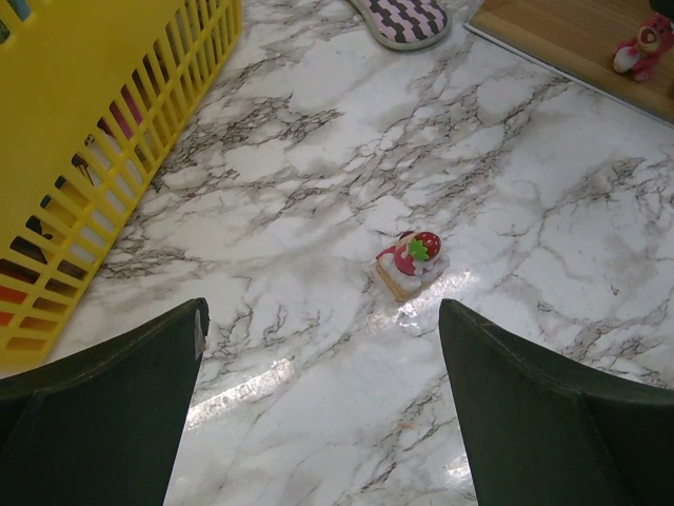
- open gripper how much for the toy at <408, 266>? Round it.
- Roughly 4 centimeters.
